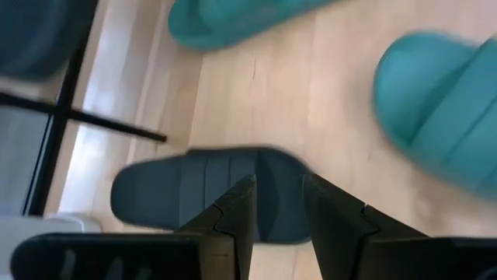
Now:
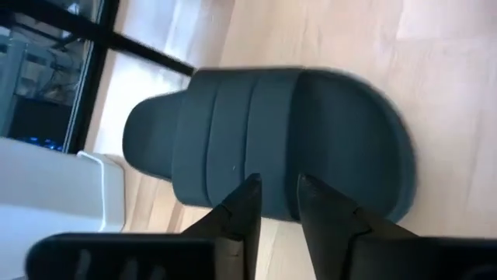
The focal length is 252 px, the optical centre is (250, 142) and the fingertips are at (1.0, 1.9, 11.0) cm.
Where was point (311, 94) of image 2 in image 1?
[265, 166]
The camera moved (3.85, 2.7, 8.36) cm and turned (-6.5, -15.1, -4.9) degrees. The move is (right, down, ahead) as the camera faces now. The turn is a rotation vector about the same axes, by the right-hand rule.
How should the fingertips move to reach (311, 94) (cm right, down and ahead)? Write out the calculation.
Match in image 1: (265, 166)
Lens distortion: small
Corrected for the turn = (265, 166) rotated by (6.5, 15.1, 4.9) degrees = (333, 142)
Disparity in y = 142 - 94 = 48 px
Pixels from centre = 142 - 142 = 0 px
Depth = (focal length * move down - pixels from centre * move ahead) / disparity = (252 * 2.7 - 0 * 8.36) / 48 = (680.4 - 0) / 48 = 680.4 / 48 = 14.2 cm
Right of the camera = (x - centre x) * depth / focal length = (311 - 250) * 14.2 / 252 = 3.4 cm
Down from the camera = (y - centre y) * depth / focal length = (94 - 142) * 14.2 / 252 = -2.7 cm
Offset = (right, down, depth) - fingertips = (3.4, -2.7, 14.2) - (1.0, 1.9, 11.0) = (2.4, -4.6, 3.2) cm
Would closing now pinch that exact spot? no
